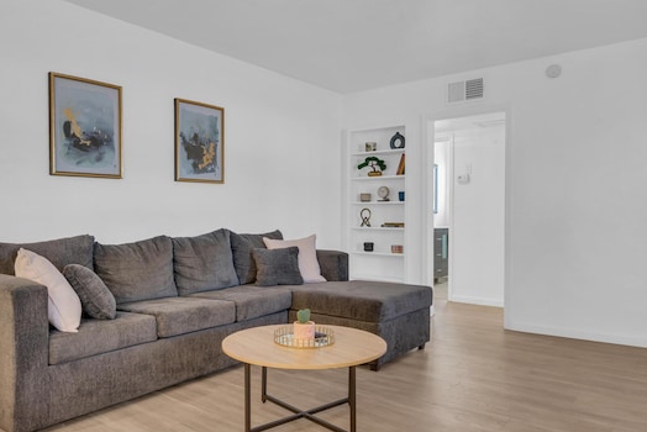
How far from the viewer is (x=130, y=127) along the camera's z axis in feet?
12.3

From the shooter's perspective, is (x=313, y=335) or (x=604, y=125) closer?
(x=313, y=335)

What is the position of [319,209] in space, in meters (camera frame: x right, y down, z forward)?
(-0.06, -0.08, 5.77)

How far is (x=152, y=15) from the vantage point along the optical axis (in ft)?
11.8

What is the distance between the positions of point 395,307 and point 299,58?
8.50ft

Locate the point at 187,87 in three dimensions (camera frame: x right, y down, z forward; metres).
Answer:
(-1.21, -1.14, 4.21)

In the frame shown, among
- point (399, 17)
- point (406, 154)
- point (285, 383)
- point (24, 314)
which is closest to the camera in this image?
point (24, 314)

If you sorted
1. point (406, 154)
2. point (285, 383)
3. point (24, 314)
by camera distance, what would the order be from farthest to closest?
point (406, 154), point (285, 383), point (24, 314)

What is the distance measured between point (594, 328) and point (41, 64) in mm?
4961

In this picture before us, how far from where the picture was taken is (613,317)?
4332 mm

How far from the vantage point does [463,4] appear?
3.48m

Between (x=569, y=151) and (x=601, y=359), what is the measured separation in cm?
187

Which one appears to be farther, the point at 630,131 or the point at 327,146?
the point at 327,146

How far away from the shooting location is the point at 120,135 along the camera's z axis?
364 cm

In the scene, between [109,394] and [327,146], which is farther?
[327,146]

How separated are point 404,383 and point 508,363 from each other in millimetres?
987

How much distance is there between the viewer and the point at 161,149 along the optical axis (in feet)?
13.1

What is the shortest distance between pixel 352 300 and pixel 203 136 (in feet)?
6.68

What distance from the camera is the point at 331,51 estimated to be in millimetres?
4453

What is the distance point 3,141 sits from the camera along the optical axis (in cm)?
298

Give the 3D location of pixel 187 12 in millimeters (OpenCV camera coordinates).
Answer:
(-1020, -1513, 3575)

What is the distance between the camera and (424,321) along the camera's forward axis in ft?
12.9

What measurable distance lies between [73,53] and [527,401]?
3779 millimetres
